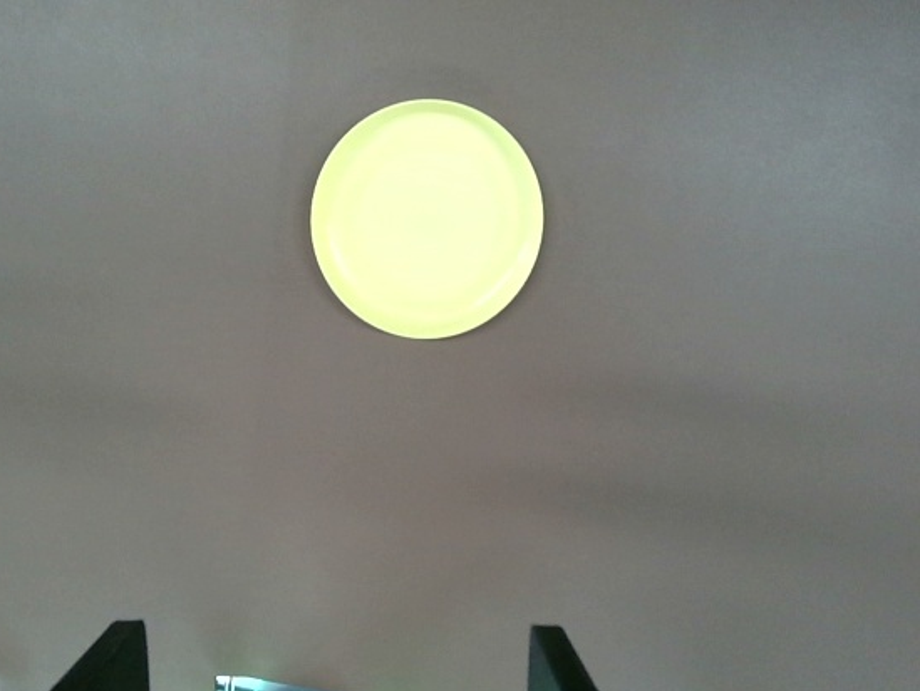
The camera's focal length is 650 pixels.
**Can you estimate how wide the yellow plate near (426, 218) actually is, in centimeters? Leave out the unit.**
18.6

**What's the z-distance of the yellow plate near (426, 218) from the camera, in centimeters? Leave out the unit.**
52.8

